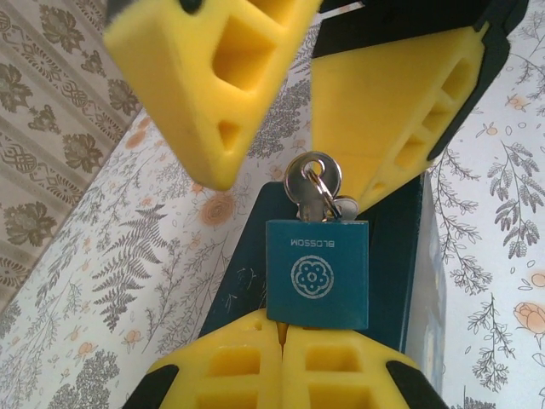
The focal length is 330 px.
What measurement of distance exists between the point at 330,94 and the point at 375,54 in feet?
0.062

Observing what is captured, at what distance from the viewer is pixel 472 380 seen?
203 millimetres

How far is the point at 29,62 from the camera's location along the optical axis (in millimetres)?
496

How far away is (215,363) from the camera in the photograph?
2.81 inches

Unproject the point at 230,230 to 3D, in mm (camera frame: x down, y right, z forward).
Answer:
(27, -43, 355)

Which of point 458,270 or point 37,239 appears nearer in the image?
point 458,270

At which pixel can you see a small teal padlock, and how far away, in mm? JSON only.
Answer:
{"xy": [317, 273], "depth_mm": 78}

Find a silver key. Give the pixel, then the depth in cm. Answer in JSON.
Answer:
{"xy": [304, 177], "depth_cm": 9.2}

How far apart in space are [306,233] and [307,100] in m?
0.383

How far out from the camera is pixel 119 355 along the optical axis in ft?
1.036

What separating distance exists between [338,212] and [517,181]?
0.815 ft

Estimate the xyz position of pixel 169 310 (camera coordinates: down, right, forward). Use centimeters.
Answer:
(10.3, -9.9, 32.4)

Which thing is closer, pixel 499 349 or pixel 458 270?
pixel 499 349

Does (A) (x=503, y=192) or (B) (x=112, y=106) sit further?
(B) (x=112, y=106)

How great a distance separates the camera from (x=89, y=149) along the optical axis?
0.580 metres

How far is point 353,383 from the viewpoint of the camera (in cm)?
5.7

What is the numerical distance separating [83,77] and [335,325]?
25.58 inches

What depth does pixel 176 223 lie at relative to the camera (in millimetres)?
394

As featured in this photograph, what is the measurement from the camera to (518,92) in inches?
12.31
